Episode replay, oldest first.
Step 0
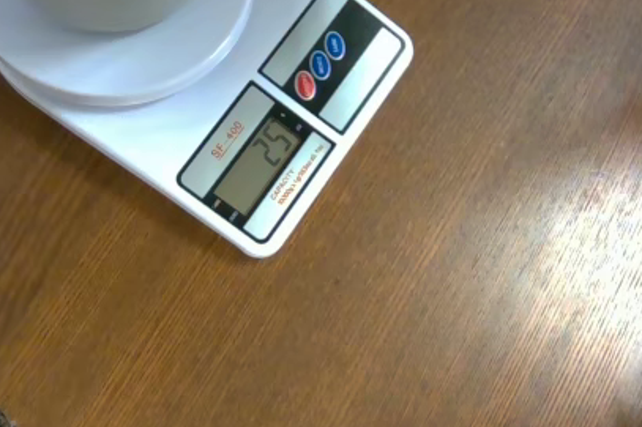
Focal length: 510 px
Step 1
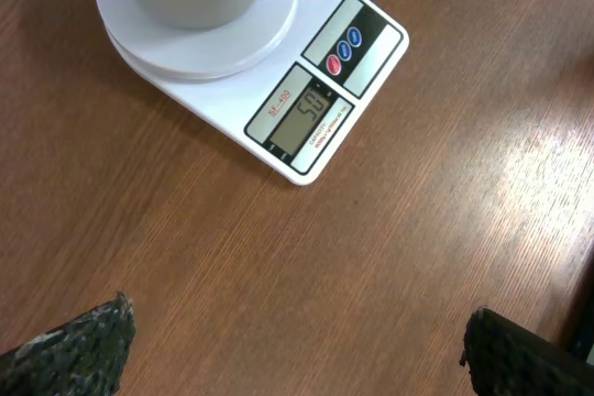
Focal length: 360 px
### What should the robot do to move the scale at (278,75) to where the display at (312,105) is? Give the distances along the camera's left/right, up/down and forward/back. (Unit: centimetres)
right 2.5, down 2.1 and forward 0.2

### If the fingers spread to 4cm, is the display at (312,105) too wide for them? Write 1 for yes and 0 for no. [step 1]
0

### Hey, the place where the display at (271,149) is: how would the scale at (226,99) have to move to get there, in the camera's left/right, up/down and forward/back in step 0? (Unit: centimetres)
right 2.4, down 2.5 and forward 0.2

